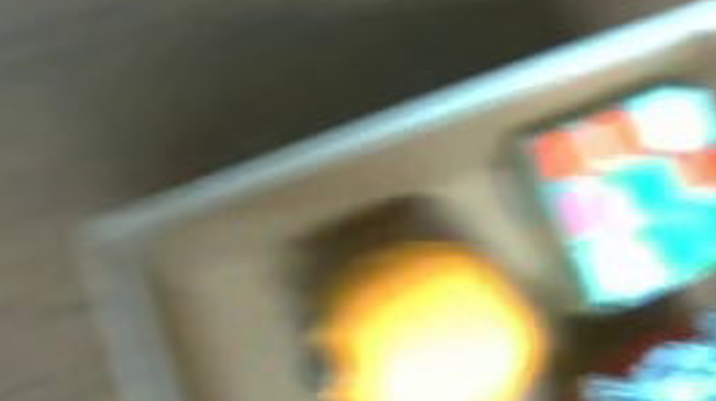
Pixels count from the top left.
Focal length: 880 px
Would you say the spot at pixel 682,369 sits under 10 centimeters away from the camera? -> no
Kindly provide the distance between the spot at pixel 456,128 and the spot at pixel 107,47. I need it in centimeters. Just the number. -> 15.9
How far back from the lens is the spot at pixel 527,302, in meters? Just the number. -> 0.317
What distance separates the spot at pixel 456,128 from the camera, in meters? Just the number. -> 0.257
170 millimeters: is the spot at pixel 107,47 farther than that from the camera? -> yes
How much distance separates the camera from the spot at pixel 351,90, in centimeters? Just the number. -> 34.0
